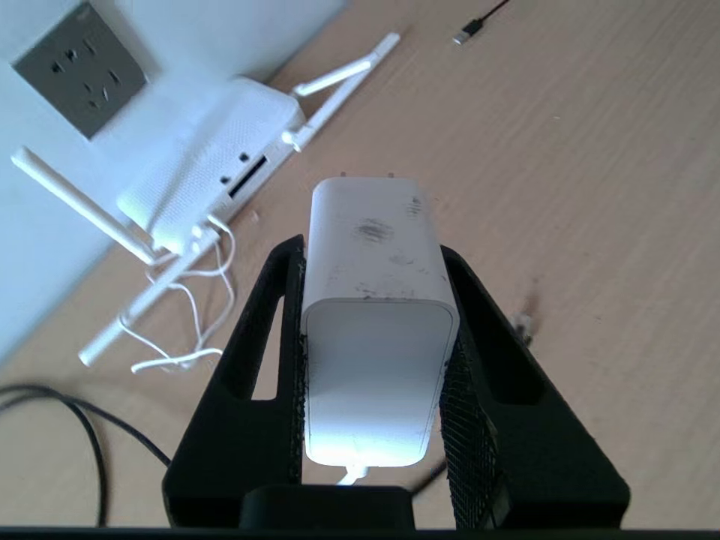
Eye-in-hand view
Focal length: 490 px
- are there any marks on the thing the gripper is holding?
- yes, there are some dark smudges and scuffs on its top face.
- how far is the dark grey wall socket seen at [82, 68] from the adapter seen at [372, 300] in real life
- 0.450 meters
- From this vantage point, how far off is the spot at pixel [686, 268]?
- 0.333 meters
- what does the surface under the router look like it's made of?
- it looks like wood or a wood-effect laminate.
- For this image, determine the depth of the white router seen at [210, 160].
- 0.477 meters
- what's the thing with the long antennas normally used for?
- it's used to provide a wi-fi connection to devices nearby.
